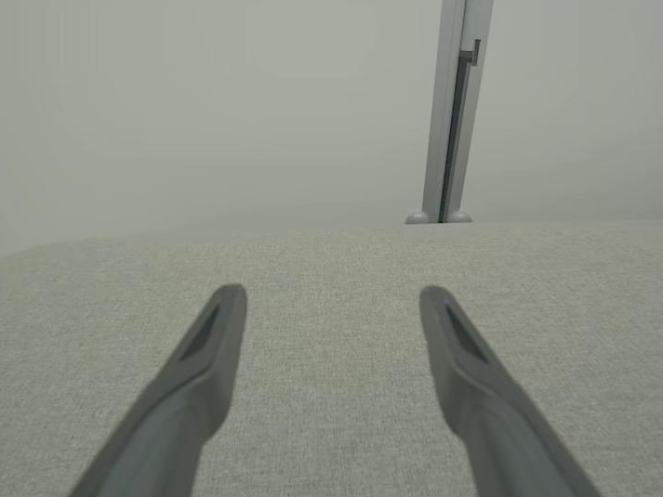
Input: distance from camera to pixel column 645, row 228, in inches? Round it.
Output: 17 inches
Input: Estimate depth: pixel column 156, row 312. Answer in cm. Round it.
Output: 33 centimeters
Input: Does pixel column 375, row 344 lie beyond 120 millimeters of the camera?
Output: yes
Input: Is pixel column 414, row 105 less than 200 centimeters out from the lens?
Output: yes
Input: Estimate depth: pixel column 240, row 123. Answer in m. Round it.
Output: 0.70 meters
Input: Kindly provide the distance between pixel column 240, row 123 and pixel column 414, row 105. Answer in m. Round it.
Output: 0.26 meters
